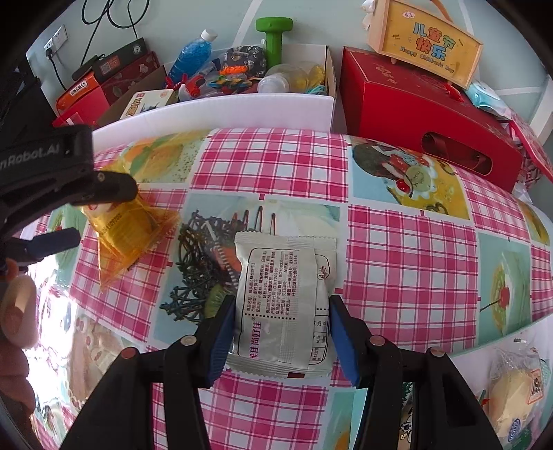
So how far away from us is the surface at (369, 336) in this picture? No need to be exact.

75 millimetres

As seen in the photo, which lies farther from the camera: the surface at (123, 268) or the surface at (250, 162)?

the surface at (250, 162)

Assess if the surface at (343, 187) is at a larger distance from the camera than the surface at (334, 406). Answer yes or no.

yes

